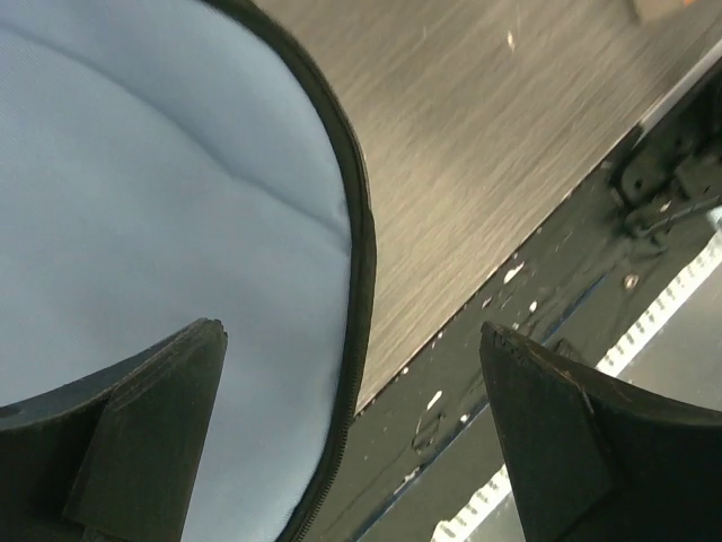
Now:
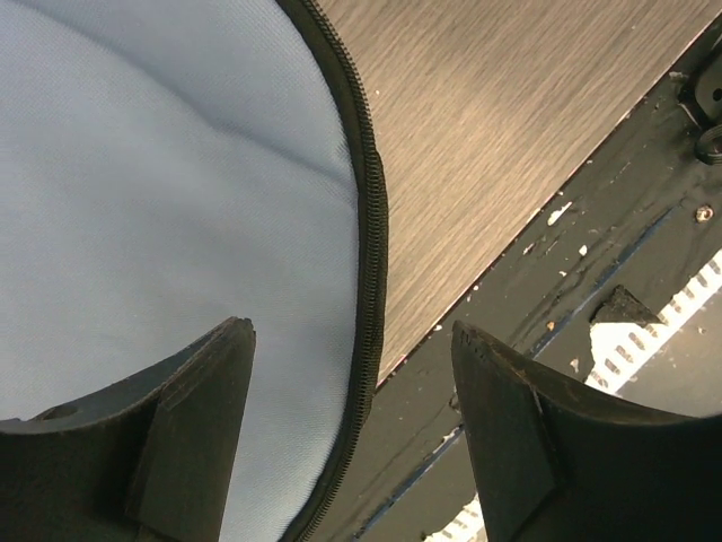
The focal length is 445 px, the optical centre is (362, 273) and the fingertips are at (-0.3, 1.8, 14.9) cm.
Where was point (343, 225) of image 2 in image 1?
[338, 269]
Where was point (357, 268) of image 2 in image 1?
[347, 304]
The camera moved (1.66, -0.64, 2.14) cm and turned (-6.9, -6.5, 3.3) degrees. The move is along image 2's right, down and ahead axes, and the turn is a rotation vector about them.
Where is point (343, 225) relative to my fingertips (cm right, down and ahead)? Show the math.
Same point in image 1: (338, 269)
Lens distortion: small
Without the rotation = (338, 269) rotated by (6.9, 6.5, -3.3) degrees = (387, 215)
Disparity in x = 387 − 343 = 44 px
Pixels from centre = 387 − 362 = 25 px
Depth = (focal length × move right − pixels from centre × move ahead) / disparity = (445 × 1.66 − 25 × 2.14) / 44 = (738.7 − 53.5) / 44 = 685.2 / 44 = 15.6 cm
Right of the camera = (x − centre x) × depth / focal length = (343 − 362) × 15.6 / 445 = -0.7 cm
Down from the camera = (y − centre y) × depth / focal length = (225 − 273) × 15.6 / 445 = -1.7 cm
From the fingertips = (right, down, depth) − fingertips = (-0.7, -1.7, 15.6) − (-0.3, 1.8, 14.9) = (-0.4, -3.5, 0.7) cm
Would the fingertips close on that exact spot? no
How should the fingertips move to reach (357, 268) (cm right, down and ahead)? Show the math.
Same point in image 1: (347, 304)
Lens distortion: small
Without the rotation = (347, 304) rotated by (6.9, 6.5, -3.3) degrees = (398, 250)
Disparity in x = 398 − 357 = 41 px
Pixels from centre = 398 − 362 = 36 px
Depth = (focal length × move right − pixels from centre × move ahead) / disparity = (445 × 1.66 − 36 × 2.14) / 41 = (738.7 − 77.04) / 41 = 661.66 / 41 = 16.1 cm
Right of the camera = (x − centre x) × depth / focal length = (357 − 362) × 16.1 / 445 = -0.2 cm
Down from the camera = (y − centre y) × depth / focal length = (268 − 273) × 16.1 / 445 = -0.2 cm
From the fingertips = (right, down, depth) − fingertips = (-0.2, -0.2, 16.1) − (-0.3, 1.8, 14.9) = (0.1, -2.0, 1.2) cm
Would the fingertips close on that exact spot? no
